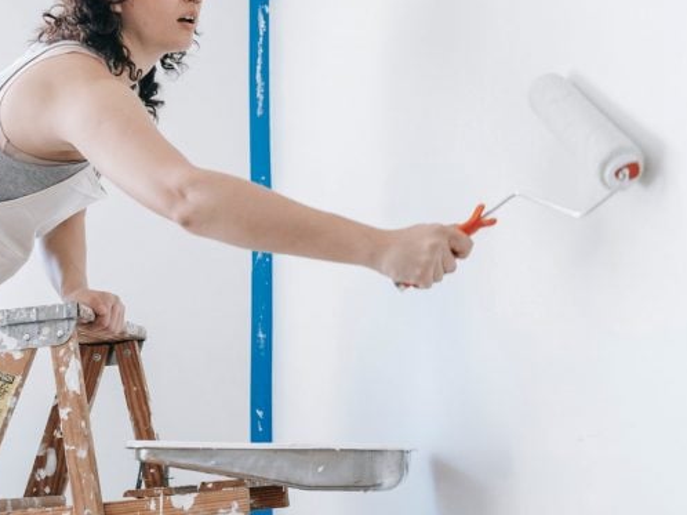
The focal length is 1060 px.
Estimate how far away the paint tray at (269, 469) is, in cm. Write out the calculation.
Opposite edges: (137, 460), (409, 471)
True size ≈ 31.6 cm
Size in pixels = sqrt((409 - 137)^2 + (471 - 460)^2) = 272 px
Depth = focal length * true size / size in pixels = 1060 * 31.6 / 272 = 123.1 cm
